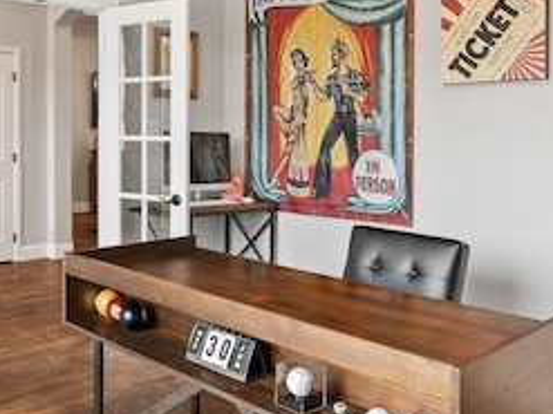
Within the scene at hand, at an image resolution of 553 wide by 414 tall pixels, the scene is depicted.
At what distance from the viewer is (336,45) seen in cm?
401

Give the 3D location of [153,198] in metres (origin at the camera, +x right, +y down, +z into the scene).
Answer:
(-0.77, -0.06, 3.95)

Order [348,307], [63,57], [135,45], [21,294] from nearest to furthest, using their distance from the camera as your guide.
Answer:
1. [348,307]
2. [135,45]
3. [21,294]
4. [63,57]

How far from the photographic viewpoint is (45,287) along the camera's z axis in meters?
5.20

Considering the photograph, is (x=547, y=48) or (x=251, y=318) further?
(x=547, y=48)

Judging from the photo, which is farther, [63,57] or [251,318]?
[63,57]

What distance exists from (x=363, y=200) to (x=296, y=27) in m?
1.19

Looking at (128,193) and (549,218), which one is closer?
(549,218)

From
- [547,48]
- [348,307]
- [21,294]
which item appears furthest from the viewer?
[21,294]

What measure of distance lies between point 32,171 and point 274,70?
120 inches

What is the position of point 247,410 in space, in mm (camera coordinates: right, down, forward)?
(-90, 528, 1801)

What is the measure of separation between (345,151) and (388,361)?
2.61 meters

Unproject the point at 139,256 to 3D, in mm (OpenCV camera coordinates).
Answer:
(-520, 180, 2432)

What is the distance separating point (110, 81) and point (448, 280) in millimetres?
2451

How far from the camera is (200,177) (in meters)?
4.32

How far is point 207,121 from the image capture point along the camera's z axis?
460cm

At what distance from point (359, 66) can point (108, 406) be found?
2.33m

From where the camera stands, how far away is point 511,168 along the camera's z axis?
342cm

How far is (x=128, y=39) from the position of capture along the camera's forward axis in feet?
12.9

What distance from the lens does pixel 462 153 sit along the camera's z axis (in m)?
3.57

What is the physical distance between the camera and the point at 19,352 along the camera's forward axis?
374 cm

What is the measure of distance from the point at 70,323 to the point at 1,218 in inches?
161

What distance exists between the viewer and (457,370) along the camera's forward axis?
4.63 feet
